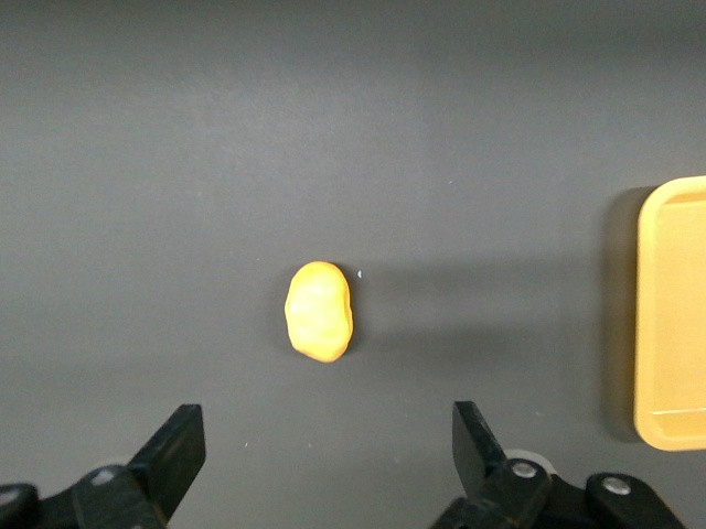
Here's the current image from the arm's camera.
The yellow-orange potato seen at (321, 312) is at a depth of 37.4 cm.
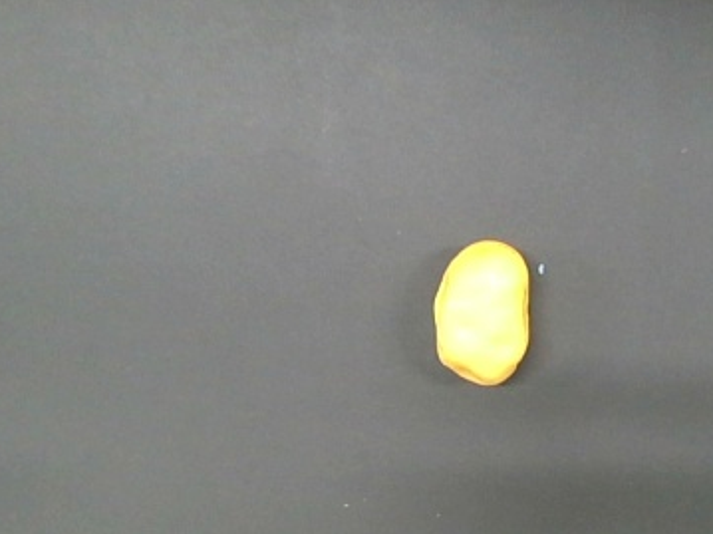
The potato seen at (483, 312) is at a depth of 48.4 cm.
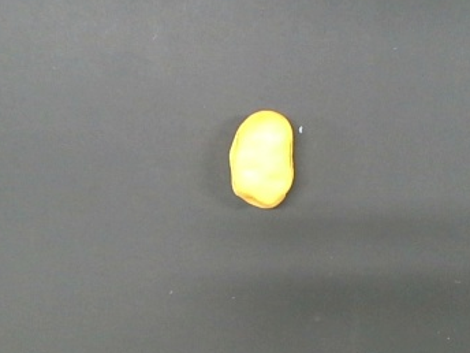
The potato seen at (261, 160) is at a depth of 49.5 cm.
